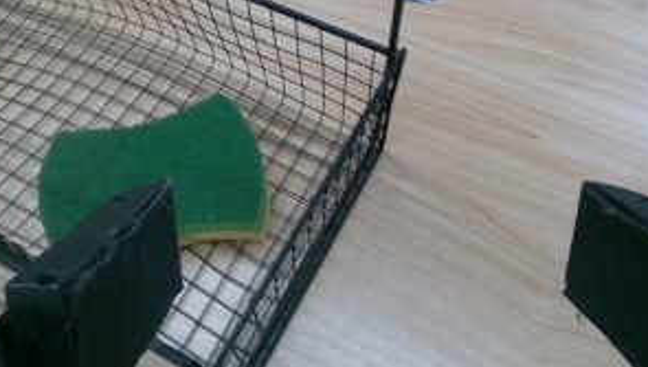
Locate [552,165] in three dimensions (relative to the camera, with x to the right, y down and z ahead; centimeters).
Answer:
(12.6, -1.0, 25.9)

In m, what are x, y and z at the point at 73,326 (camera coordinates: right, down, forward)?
(-0.032, 0.018, 0.061)

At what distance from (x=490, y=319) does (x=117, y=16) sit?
0.287 meters

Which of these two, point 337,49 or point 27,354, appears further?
point 337,49

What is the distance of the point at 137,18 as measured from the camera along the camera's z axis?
31.0 cm

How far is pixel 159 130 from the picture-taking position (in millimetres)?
232

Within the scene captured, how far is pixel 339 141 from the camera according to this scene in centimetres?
26.5

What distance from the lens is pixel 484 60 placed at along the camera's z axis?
298 mm

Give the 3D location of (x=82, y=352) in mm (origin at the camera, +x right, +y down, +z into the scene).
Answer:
(-31, 22, 63)

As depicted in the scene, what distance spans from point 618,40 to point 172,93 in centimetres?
28.8

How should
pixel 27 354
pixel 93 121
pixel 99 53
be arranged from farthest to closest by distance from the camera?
pixel 99 53 > pixel 93 121 > pixel 27 354

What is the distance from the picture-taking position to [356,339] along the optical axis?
21.2 cm

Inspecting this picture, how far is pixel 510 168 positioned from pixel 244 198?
144 millimetres

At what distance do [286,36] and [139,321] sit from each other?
0.837 feet

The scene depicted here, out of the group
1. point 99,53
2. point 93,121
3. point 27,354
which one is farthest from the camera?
point 99,53

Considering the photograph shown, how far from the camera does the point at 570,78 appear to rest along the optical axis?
29.2 centimetres

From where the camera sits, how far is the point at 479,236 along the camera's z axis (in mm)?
238

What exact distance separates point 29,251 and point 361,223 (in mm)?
159

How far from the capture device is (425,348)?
0.210 meters

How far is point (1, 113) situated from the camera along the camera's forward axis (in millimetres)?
272

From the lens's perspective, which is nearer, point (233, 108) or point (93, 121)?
point (233, 108)

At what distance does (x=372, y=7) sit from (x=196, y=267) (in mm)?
206

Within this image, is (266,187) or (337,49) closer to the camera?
(266,187)
